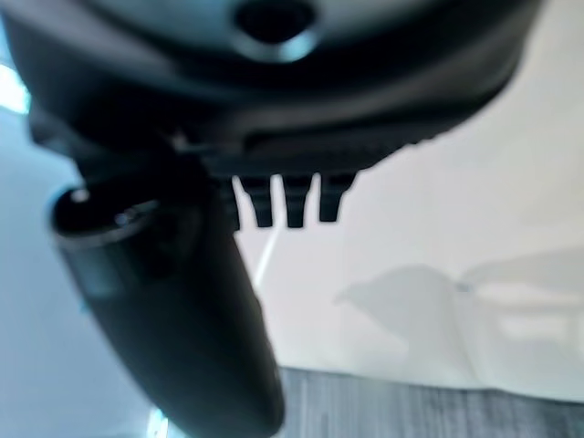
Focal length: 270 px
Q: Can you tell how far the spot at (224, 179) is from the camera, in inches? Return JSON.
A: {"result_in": 3.3}
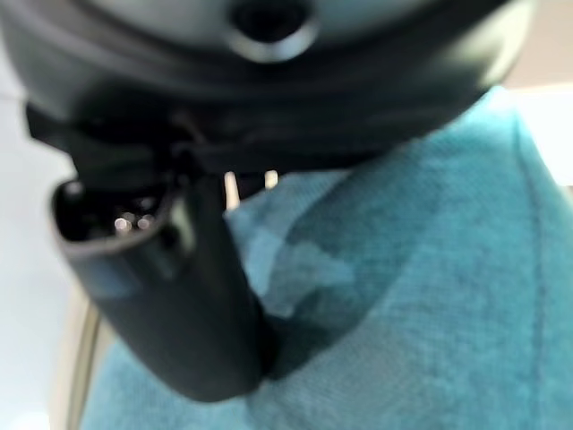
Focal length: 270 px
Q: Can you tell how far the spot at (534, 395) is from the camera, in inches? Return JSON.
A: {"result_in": 3.0}
